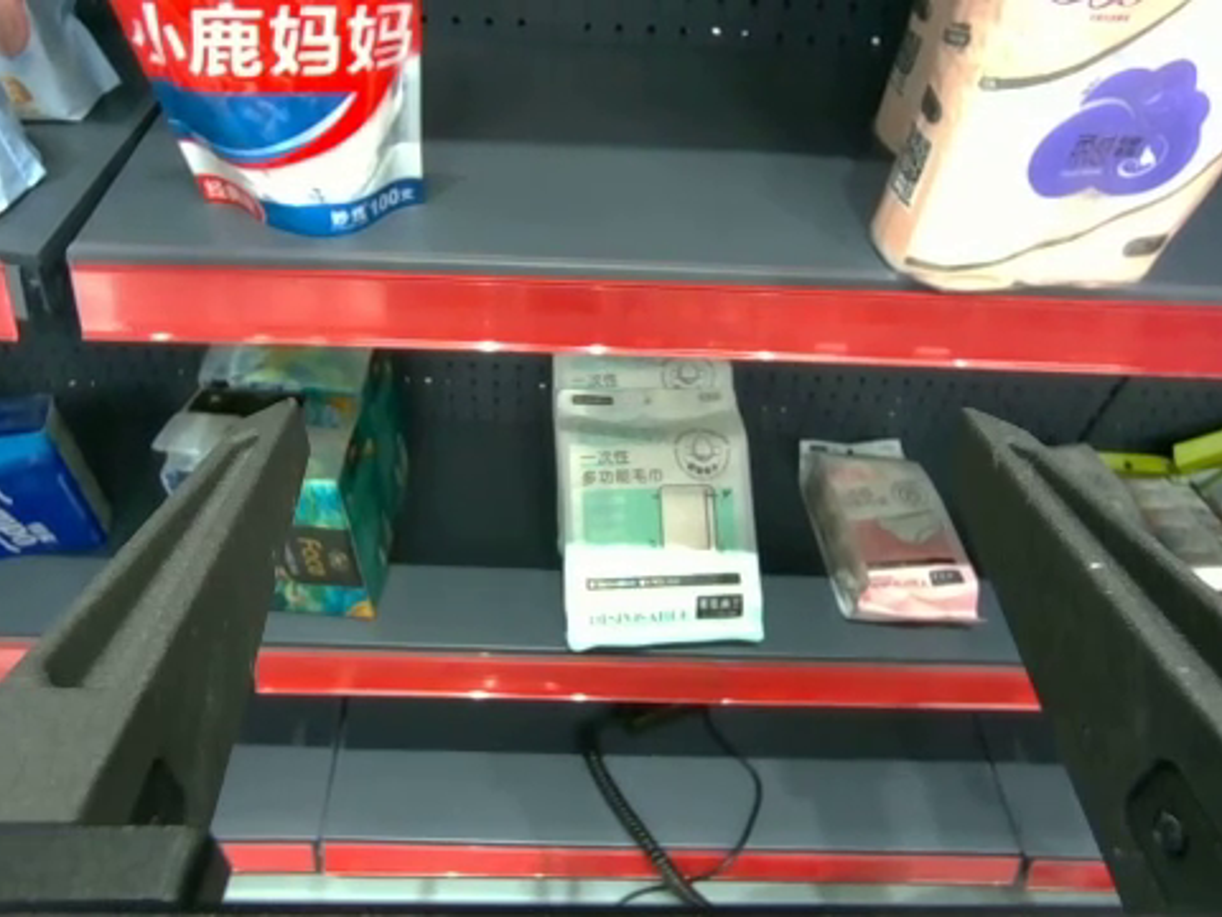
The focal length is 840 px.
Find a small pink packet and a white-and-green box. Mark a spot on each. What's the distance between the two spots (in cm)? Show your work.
Small pink packet: at (892, 531), depth ≈ 77.2 cm
White-and-green box: at (653, 497), depth ≈ 72.1 cm
Gap in the image plane ≈ 22.7 cm
Depth gap = 77.2 - 72.1 = 5.1 cm
Total distance = √(gap in the image plane² + depth gap²) = √(22.7² + 5.1²) = 23.3 cm
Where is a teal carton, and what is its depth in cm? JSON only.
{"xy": [347, 485], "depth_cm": 61.7}
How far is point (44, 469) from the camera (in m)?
0.678
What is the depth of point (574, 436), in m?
0.730
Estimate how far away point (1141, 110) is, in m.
0.372
